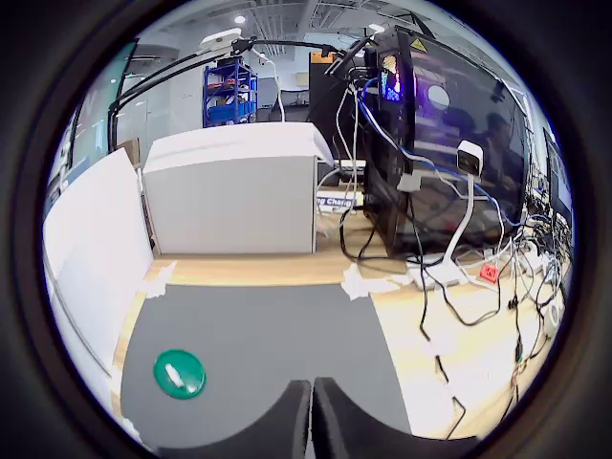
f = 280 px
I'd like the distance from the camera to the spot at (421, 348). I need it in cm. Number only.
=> 30.7
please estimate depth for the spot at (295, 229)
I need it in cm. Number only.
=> 49.4
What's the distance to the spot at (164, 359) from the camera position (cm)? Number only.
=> 27.3
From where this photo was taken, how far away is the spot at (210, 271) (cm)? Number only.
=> 46.8
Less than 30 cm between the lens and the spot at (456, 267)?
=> Nope
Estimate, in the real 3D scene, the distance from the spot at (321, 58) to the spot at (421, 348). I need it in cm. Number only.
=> 67.6
